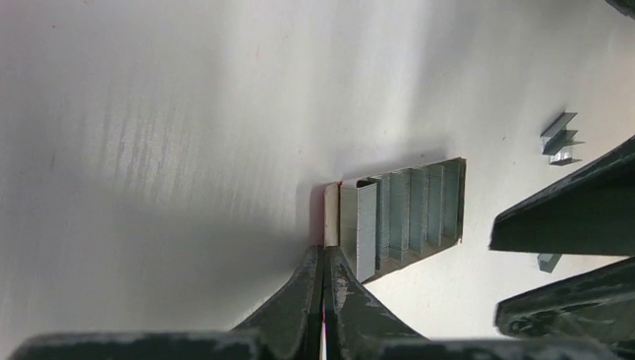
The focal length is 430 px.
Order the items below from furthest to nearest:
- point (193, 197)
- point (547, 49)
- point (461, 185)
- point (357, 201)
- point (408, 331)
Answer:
1. point (547, 49)
2. point (461, 185)
3. point (357, 201)
4. point (193, 197)
5. point (408, 331)

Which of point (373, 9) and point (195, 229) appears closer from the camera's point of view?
point (195, 229)

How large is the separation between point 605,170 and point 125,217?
0.126m

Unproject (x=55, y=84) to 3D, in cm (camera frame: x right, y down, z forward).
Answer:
(-5.7, -2.1, 9.5)

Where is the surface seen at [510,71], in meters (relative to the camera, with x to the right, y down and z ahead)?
(0.100, -0.056, 0.219)

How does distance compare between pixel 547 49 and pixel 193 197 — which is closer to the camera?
pixel 193 197

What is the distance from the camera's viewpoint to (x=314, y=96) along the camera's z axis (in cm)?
14.0

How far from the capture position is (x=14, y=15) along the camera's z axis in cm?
8.9

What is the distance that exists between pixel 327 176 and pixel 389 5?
6.6 centimetres

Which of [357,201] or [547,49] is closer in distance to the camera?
[357,201]

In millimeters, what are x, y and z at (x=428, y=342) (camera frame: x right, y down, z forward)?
(9, 13, 32)

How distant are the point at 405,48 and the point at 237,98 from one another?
7.6cm

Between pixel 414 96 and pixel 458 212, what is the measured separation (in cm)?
6.0

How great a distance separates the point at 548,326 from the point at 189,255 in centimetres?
9.7

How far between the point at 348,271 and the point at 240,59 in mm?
66

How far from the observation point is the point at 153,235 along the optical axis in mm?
113

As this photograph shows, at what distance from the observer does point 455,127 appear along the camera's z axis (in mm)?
194

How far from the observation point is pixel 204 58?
115 mm

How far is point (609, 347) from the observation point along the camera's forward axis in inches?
3.96

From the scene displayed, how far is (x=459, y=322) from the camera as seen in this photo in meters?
0.225

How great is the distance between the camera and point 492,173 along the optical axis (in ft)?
0.732

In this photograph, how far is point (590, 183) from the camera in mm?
113

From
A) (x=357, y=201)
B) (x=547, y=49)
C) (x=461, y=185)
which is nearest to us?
(x=357, y=201)
